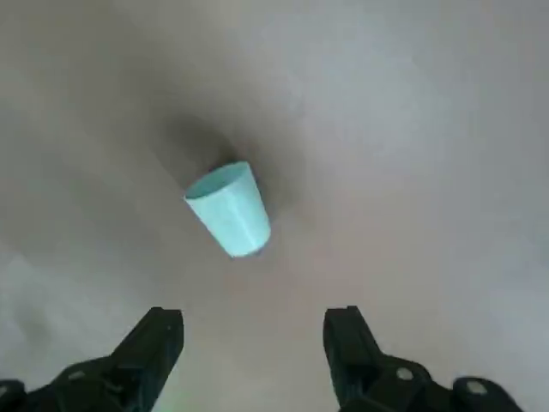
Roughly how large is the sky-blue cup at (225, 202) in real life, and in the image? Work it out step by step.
Real span ~ 10.1 cm
Edge pixels: (212, 171), (246, 254)
Apparent span = sqrt((246 - 212)**2 + (254 - 171)**2) = 90 px
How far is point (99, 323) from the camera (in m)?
0.474
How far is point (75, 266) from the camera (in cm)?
44.2
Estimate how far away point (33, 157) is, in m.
0.390
